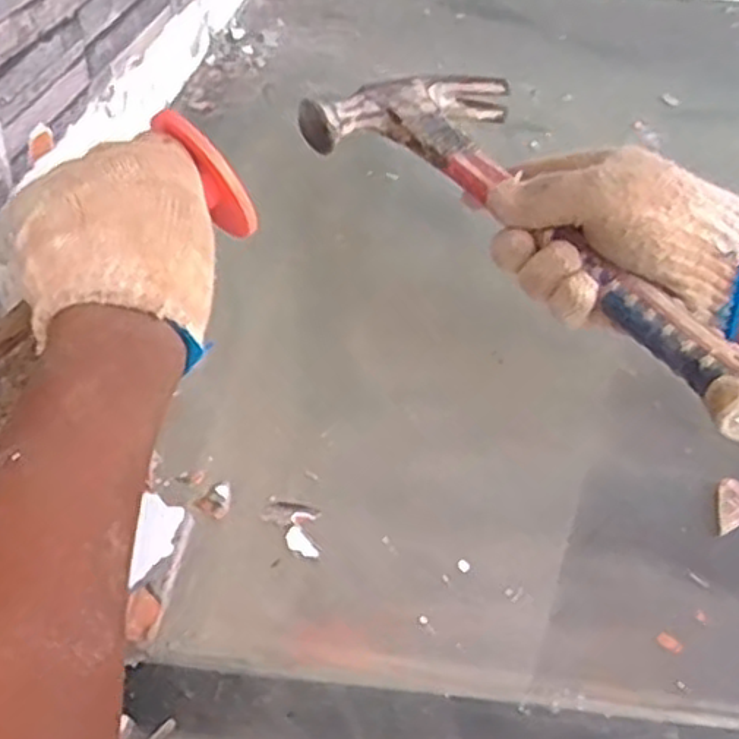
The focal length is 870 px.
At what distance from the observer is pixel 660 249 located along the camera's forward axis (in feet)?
1.305

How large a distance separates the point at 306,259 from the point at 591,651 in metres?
0.317

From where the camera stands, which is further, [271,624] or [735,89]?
[735,89]

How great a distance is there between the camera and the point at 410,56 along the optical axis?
31.89 inches

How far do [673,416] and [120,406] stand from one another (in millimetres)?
285

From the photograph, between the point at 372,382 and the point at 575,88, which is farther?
the point at 575,88

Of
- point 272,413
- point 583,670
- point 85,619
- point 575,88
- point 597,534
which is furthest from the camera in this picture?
point 575,88

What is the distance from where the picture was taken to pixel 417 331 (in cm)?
53.4

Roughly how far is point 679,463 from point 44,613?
30.9 cm

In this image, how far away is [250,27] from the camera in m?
0.826

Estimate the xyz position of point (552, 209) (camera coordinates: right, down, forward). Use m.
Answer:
(0.090, -0.079, 0.431)

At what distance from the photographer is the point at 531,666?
0.362 meters

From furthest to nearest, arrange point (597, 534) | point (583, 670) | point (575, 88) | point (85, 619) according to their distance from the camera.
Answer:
point (575, 88)
point (597, 534)
point (583, 670)
point (85, 619)

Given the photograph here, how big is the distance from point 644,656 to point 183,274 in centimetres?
26.4

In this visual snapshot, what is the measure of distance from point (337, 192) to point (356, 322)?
0.138m

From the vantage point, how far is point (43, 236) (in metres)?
0.395

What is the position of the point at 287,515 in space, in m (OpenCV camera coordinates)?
(-0.038, 0.069, 0.409)

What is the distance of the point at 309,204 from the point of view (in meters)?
0.620

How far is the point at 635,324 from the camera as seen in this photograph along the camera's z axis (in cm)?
40.4

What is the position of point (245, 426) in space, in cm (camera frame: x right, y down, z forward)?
(-6.5, 3.0, 45.7)

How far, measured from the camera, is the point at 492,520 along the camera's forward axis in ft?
1.366

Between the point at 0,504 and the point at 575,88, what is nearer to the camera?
the point at 0,504

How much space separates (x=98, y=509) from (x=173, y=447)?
11.8 centimetres
